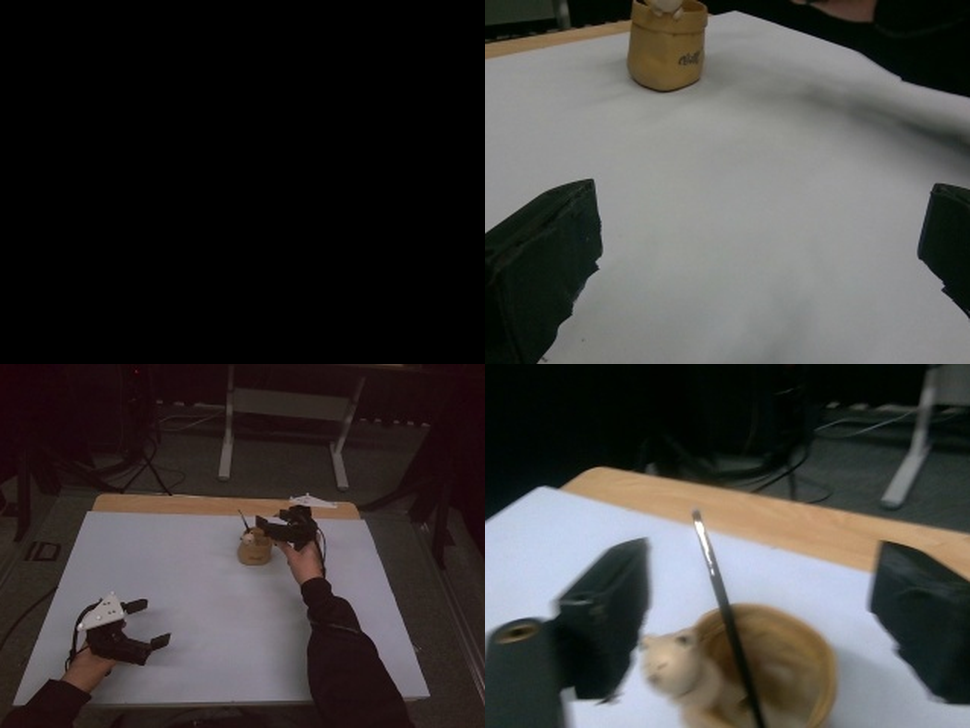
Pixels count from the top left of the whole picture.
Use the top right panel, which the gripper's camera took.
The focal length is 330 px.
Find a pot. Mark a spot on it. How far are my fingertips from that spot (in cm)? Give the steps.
Where the fingertips would meet: pixel (757, 204), depth ≈ 11.4 cm
Pot: pixel (667, 46), depth ≈ 32.0 cm
Ahead = object depth - fingertip depth = 32.0 - 11.4 = 20.6 cm
Right of the fingertips ≈ -7.0 cm
Down from the fingertips ≈ -14.0 cm
Distance = √(ahead² + right² + down²) = √(20.6² + (-7.0)² + (-14.0)²) = 25.9 cm
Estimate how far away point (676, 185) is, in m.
0.24
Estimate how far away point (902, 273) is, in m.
0.21
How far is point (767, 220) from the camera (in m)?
0.22
